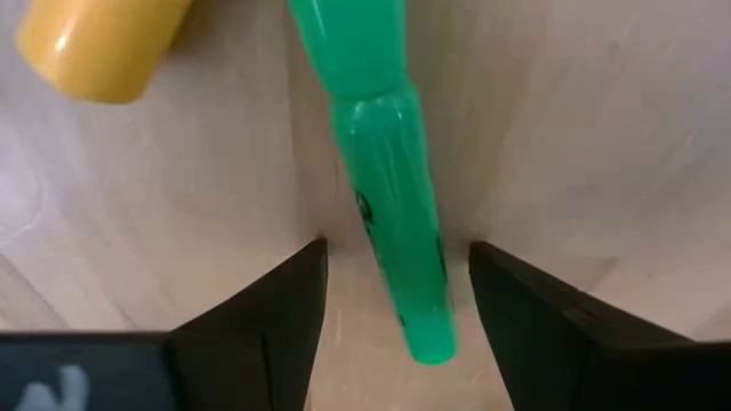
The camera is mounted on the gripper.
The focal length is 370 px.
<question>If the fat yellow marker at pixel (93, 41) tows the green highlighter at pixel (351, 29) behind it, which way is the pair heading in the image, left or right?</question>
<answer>left</answer>
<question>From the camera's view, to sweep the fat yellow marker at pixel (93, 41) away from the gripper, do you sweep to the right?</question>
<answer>no</answer>
